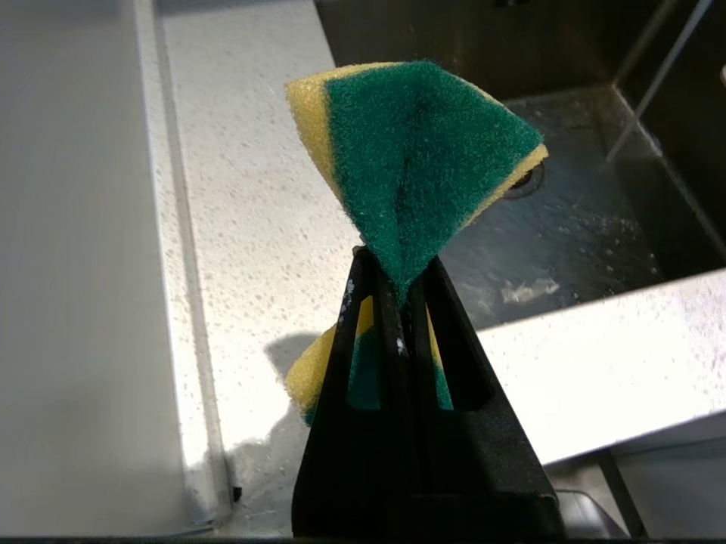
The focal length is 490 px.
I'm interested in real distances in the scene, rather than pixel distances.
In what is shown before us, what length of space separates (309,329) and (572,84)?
2.073 feet

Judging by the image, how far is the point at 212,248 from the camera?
0.357 metres

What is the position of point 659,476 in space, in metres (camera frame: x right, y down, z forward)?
(0.526, 0.363, 0.876)

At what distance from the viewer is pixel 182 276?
322 millimetres

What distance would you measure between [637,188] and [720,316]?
372 millimetres

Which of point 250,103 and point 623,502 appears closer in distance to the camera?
point 250,103

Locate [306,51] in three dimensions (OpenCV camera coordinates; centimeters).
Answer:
(-5.2, -20.0, 44.9)

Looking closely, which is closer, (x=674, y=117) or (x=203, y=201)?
(x=203, y=201)

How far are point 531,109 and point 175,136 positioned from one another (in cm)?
55.1

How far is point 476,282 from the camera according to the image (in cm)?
61.8

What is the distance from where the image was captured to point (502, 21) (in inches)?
24.43

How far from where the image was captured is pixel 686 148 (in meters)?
0.682

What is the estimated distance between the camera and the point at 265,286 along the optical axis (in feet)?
1.135

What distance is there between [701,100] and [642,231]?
182 millimetres

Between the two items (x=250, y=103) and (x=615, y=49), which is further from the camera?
(x=615, y=49)

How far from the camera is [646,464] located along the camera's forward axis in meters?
0.901

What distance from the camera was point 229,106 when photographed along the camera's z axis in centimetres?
41.5

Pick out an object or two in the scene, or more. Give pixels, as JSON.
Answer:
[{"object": "folded green-and-yellow sponge", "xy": [419, 159]}]
